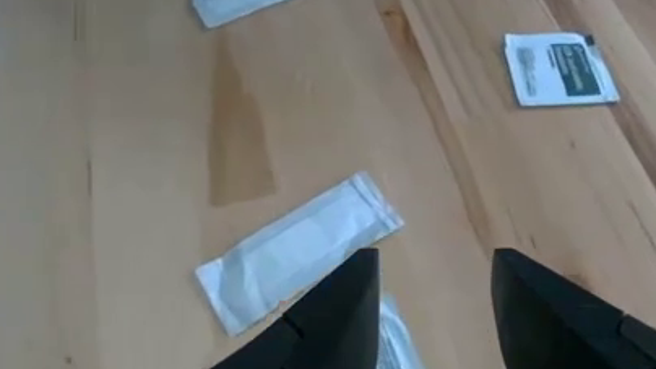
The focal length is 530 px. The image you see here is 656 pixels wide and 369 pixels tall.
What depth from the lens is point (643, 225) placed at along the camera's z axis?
234 millimetres

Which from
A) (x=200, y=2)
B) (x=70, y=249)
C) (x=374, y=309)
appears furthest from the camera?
(x=200, y=2)

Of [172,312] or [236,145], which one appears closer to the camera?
[172,312]

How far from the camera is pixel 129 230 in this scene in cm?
24.3

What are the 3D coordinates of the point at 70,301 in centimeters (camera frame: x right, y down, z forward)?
(-10.4, 4.8, 22.9)

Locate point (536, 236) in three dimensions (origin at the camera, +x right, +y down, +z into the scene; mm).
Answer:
(96, 24, 233)

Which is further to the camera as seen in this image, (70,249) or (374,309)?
(70,249)

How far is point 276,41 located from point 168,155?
8.7 cm

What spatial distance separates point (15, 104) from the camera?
277mm

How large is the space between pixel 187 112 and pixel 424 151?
12.0 cm

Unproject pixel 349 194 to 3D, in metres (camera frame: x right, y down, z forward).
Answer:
(0.011, 0.004, 0.248)

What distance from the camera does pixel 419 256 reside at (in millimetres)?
232

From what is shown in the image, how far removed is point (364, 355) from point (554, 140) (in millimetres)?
214

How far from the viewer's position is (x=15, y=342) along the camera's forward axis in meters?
0.222

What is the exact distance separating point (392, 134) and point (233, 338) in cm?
12.1

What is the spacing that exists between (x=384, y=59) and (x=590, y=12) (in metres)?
0.134

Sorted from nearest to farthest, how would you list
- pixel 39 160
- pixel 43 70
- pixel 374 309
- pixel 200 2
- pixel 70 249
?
pixel 374 309 < pixel 70 249 < pixel 39 160 < pixel 43 70 < pixel 200 2

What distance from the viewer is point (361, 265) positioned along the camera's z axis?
3.76 inches

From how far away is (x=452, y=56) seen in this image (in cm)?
28.6

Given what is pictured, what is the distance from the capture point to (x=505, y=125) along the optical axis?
0.864 ft

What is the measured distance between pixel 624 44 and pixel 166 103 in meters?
0.257

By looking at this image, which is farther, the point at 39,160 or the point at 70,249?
the point at 39,160

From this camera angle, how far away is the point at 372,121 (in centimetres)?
26.7
